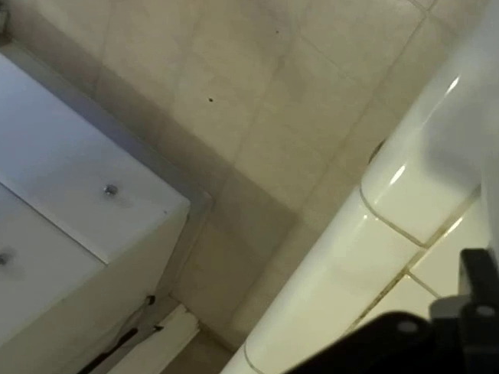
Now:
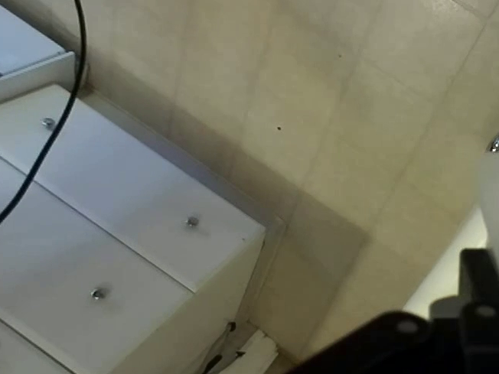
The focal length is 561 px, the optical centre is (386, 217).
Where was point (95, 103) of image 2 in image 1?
[12, 54]
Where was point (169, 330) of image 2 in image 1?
[76, 301]
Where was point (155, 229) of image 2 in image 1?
[69, 194]
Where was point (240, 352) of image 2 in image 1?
[159, 326]
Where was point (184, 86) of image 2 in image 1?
[111, 45]
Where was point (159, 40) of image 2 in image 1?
out of view
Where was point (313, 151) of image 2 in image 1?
[245, 127]
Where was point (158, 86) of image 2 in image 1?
[84, 42]
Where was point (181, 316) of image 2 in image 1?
[90, 287]
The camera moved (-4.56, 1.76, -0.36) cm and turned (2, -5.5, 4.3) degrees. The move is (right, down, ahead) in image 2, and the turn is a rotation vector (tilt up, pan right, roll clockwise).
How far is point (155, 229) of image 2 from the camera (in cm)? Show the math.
Match in image 1: (69, 194)
Lens distortion: small
Corrected for the turn = (69, 194) rotated by (-2, 5.5, -4.3) degrees = (137, 235)
Parallax in x = 137 - 155 = -18 px
Pixels from centre = 137 - 386 = -249 px
Depth = (focal length · move right - pixels from centre · move ahead) / parallax = (561 · (-4.56) - (-249) · (-0.36)) / (-18) = (-2558.16 - 89.64) / (-18) = -2647.8 / (-18) = 147.1 cm
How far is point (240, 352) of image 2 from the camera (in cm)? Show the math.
Match in image 1: (159, 326)
Lens distortion: small
Corrected for the turn = (159, 326) rotated by (-2, 5.5, -4.3) degrees = (227, 357)
Parallax in x = 227 - 240 = -13 px
Pixels from centre = 227 - 386 = -159 px
Depth = (focal length · move right - pixels from centre · move ahead) / parallax = (561 · (-4.56) - (-159) · (-0.36)) / (-13) = (-2558.16 - 57.24) / (-13) = -2615.4 / (-13) = 201.2 cm
